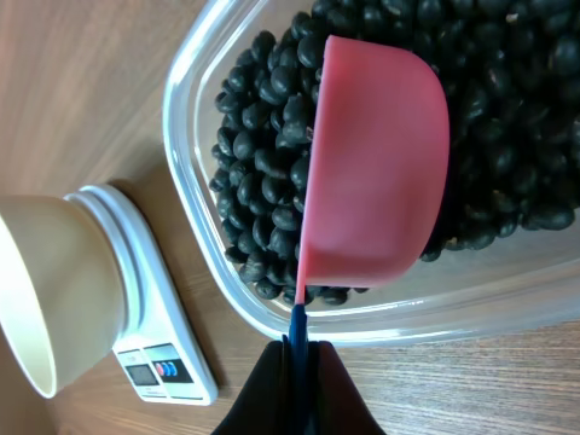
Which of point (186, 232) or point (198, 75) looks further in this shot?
point (186, 232)

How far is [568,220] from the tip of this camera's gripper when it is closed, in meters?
0.08

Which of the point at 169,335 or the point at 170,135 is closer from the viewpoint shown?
the point at 170,135

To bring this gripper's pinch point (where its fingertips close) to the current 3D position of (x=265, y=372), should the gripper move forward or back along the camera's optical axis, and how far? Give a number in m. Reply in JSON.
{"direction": "back", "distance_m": 0.020}

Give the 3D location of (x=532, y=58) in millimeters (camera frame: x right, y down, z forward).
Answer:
(63, -41, 99)

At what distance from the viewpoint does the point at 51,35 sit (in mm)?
386

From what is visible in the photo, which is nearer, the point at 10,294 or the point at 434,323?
the point at 434,323

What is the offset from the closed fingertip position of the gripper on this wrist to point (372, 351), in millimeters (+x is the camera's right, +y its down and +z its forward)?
(43, 39, 119)

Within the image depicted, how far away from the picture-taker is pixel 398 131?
0.09 meters

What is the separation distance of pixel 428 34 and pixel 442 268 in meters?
0.10

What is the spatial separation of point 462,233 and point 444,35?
0.06 meters

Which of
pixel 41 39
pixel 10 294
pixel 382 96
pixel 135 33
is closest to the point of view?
pixel 382 96

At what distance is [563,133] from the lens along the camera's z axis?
0.10m

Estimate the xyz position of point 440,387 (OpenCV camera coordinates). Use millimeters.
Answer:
(74, 84, 191)

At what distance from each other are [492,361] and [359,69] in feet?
0.48

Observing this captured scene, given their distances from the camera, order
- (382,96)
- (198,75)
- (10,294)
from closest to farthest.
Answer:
1. (382,96)
2. (198,75)
3. (10,294)

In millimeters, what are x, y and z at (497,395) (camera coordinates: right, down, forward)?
(93, 80, 172)

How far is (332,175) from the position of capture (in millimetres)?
84

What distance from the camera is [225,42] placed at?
0.444ft

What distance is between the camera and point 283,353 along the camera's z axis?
0.275 ft

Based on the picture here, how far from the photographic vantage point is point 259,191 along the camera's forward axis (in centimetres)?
12.0

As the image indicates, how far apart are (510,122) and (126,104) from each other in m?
0.30

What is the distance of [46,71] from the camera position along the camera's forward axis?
0.42 m

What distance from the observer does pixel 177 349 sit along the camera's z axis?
324 mm

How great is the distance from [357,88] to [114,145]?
323 mm

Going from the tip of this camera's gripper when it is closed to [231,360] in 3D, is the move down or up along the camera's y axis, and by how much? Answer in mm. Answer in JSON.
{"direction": "down", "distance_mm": 80}

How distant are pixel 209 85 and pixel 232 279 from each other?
76 millimetres
